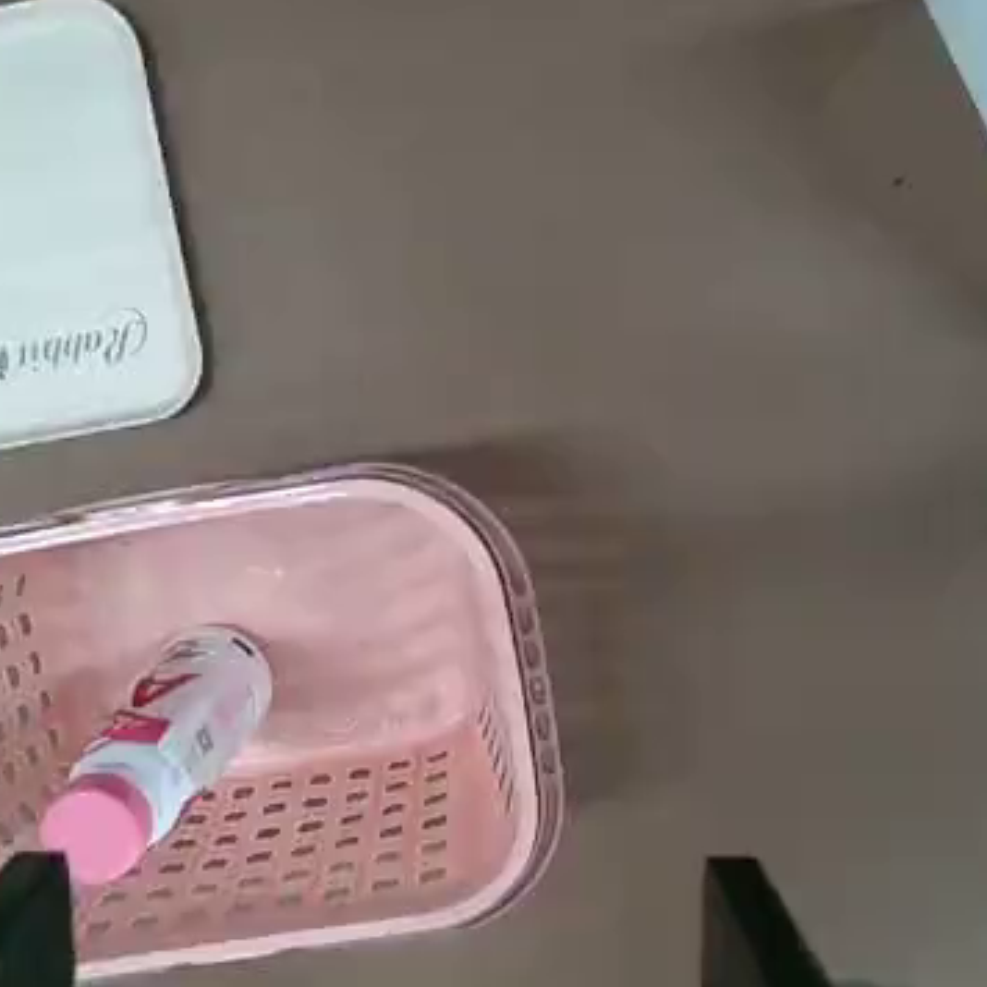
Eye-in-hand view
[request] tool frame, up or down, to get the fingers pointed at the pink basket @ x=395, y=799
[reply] The gripper should go down.
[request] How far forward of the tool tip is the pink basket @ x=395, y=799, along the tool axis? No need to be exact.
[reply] Estimated 15 in.
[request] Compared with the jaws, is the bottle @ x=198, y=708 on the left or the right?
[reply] Should be left.
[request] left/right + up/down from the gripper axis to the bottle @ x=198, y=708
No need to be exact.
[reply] It's 4 in to the left and 3 in down.
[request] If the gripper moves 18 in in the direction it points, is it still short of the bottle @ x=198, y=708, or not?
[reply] nope
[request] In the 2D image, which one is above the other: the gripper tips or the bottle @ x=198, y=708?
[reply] The bottle @ x=198, y=708 appears above the gripper tips in the 2D image.
